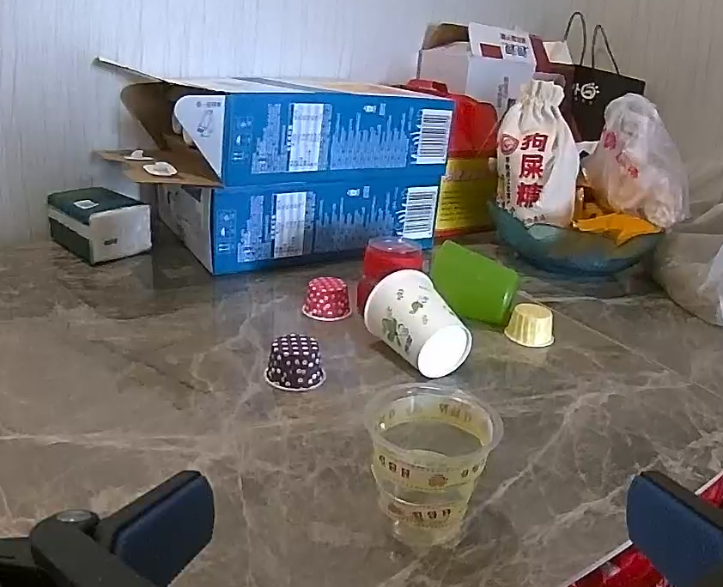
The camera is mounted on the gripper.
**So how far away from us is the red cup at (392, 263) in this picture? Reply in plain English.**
From where the picture was taken, the red cup at (392, 263) is about 0.592m away.

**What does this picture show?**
Assorted cups and small baking cups sit on a marble-patterned surface in front of blue boxes, bags and a bowl, with parts of a gripper at the bottom edge.

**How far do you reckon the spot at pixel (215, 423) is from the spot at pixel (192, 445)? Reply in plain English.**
The actual distance between the spot at pixel (215, 423) and the spot at pixel (192, 445) is close to 0.030m.

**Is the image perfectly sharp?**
No, it's a bit soft and grainy.

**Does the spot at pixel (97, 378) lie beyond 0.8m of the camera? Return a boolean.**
False

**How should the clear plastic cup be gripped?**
Gently, so it doesn't get crushed.

